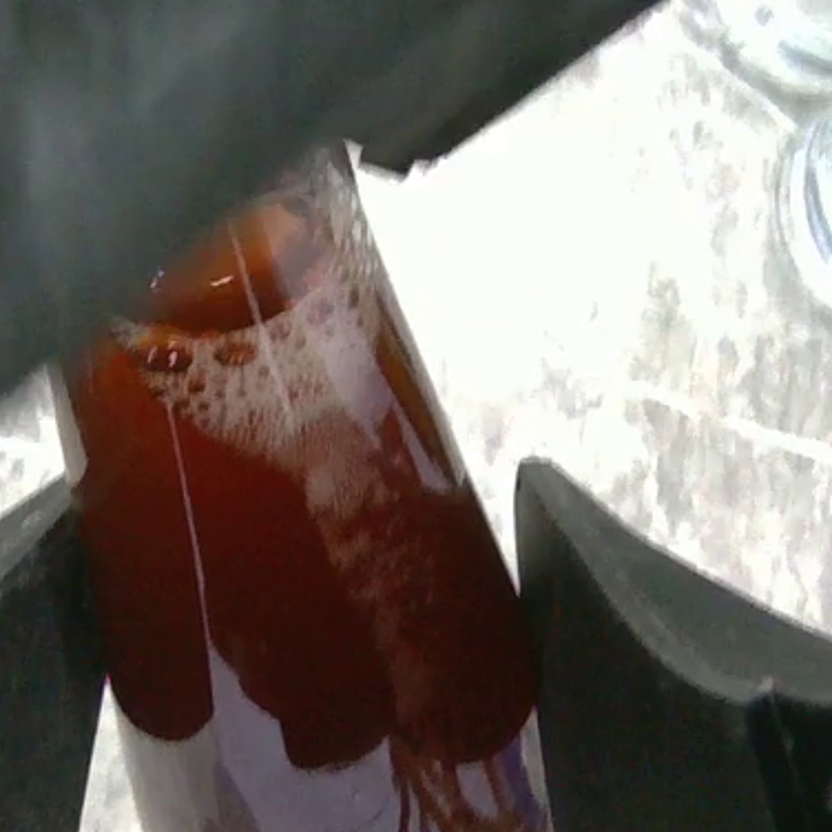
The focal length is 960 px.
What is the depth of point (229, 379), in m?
0.101
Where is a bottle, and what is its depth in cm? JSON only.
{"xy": [306, 600], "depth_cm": 10.6}
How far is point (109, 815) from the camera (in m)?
0.259
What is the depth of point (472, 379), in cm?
31.2
